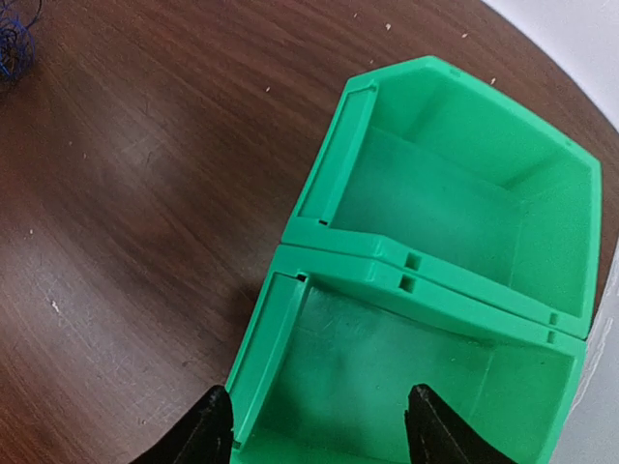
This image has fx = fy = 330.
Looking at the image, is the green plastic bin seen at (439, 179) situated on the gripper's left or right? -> Hmm, right.
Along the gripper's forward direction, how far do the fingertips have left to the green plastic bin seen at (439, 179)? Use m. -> 0.158m along the approach axis.
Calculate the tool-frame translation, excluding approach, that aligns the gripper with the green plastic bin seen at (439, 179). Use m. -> It's 0.089m right and 0.031m up.
